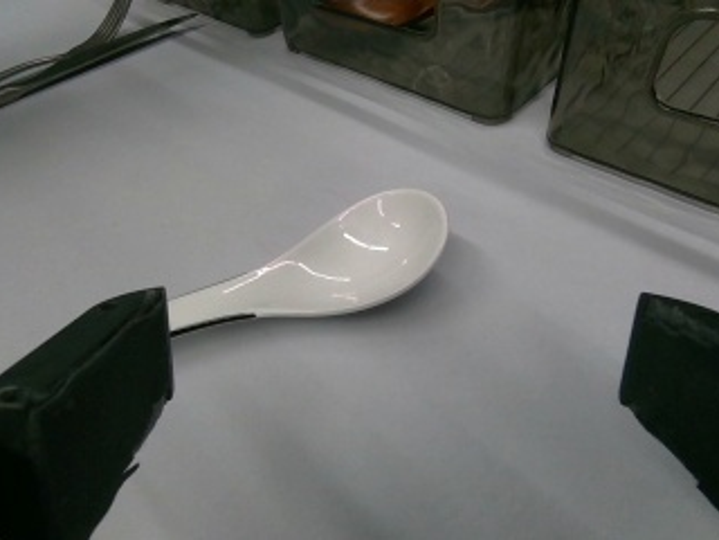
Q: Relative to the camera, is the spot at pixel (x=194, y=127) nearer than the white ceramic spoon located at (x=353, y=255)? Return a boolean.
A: false
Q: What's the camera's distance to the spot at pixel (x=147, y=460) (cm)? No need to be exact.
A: The spot at pixel (x=147, y=460) sits about 13 cm away.
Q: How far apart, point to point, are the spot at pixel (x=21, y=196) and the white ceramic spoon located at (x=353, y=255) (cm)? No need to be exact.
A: The distance is about 17 cm.
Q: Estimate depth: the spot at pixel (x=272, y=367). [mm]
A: Its depth is about 150 mm.
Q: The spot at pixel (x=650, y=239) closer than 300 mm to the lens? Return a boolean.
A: true
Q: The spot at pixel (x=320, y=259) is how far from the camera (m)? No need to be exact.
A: Its depth is about 0.16 m.
